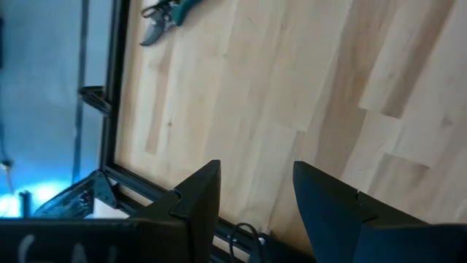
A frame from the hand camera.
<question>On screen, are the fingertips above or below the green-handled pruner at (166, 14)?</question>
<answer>below</answer>
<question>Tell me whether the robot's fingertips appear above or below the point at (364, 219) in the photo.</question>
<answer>above</answer>
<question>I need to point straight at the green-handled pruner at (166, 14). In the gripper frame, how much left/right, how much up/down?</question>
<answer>11.2 cm to the left; 10.2 cm up</answer>
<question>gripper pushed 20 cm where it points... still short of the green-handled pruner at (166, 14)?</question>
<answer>yes</answer>
